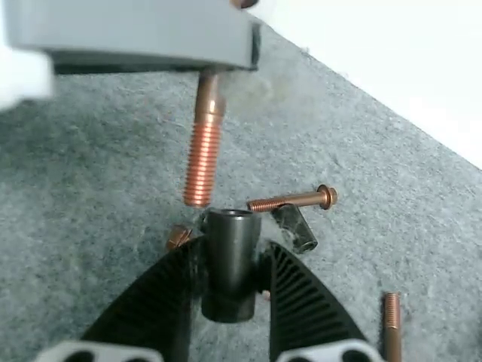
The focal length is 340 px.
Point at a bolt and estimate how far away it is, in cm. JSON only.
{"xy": [290, 200], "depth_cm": 25.7}
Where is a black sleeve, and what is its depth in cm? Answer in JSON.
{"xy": [230, 225], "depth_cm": 10.7}
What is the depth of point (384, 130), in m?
0.391
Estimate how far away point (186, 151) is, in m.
0.269
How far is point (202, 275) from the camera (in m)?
0.108
